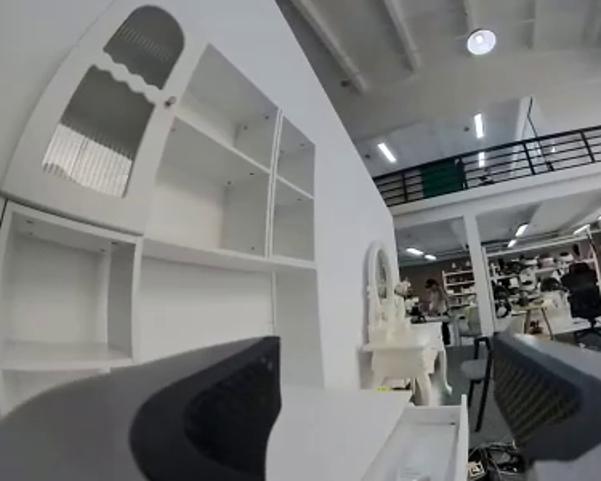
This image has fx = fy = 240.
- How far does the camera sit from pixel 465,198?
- 354 cm.
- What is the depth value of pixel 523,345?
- 5 cm.
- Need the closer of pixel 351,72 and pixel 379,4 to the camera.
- Pixel 379,4.
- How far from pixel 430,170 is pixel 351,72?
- 289 cm.
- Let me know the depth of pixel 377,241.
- 212 cm.
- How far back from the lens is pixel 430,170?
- 432 cm.
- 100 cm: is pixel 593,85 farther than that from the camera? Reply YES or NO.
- YES.
